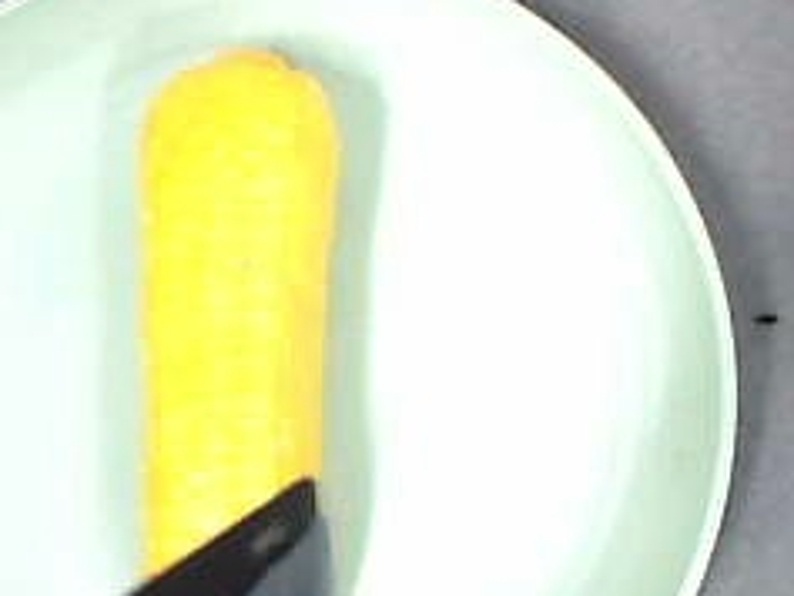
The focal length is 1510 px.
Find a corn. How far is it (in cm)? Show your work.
Position in the image: (236, 132)
Endpoints: (145, 311), (323, 311)
Apparent size = 323 − 145 = 178 px
Actual size ≈ 3.5 cm
Depth = focal length × actual size / apparent size = 1510 × 3.5 / 178 = 29.7 cm
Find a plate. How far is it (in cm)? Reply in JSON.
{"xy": [534, 363], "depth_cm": 33.6}
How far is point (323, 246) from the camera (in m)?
0.318
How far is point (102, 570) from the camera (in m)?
0.323
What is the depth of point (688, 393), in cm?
32.5
